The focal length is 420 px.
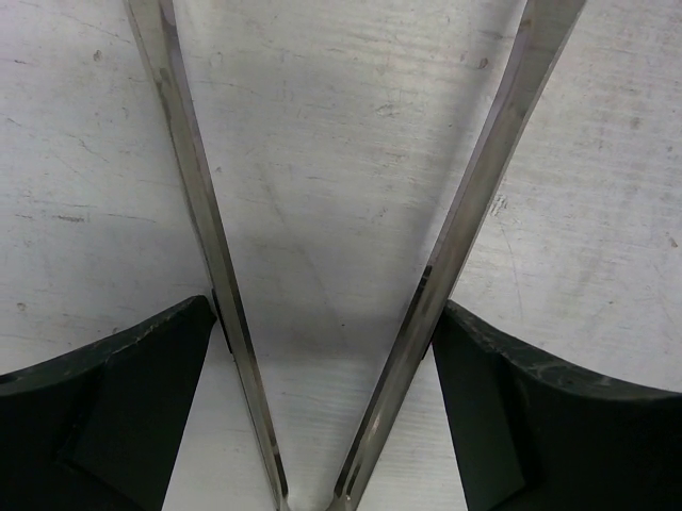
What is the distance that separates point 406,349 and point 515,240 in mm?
56

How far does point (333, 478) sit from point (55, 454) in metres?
0.138

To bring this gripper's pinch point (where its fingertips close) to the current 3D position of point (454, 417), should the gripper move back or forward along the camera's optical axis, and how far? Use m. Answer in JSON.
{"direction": "back", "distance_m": 0.031}

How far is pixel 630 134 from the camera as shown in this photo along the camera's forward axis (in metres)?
0.134

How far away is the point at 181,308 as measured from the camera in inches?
5.09

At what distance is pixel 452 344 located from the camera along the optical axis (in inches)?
4.73

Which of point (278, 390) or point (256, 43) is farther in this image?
point (278, 390)

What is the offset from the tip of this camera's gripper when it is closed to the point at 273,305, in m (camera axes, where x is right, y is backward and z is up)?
(-0.016, -0.003, 0.000)

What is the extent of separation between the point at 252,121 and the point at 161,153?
31 millimetres

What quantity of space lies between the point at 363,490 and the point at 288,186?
138 millimetres

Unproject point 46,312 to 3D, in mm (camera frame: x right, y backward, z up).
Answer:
(-104, -151, -19)

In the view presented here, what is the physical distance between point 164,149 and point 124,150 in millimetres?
13

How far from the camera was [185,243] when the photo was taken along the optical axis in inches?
5.64

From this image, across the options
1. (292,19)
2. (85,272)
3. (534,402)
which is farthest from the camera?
(85,272)

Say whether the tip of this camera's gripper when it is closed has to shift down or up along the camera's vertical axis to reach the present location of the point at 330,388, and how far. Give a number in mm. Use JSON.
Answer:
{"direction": "down", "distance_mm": 34}

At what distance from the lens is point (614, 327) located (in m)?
0.159

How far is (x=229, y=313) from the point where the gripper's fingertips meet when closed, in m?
0.032

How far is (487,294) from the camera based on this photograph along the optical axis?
0.153 metres

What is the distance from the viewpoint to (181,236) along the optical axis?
5.60 inches

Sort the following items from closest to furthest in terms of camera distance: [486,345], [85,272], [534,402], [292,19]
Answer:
[534,402] < [486,345] < [292,19] < [85,272]

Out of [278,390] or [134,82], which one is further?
[278,390]

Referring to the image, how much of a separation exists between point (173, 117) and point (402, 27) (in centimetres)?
7.4

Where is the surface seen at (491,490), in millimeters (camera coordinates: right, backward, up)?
(35, -90, -50)

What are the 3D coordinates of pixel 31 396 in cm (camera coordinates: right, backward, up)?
(-4.6, -6.3, -2.1)

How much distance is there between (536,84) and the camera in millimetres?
127

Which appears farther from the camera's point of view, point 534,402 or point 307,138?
point 307,138

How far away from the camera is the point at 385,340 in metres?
0.158
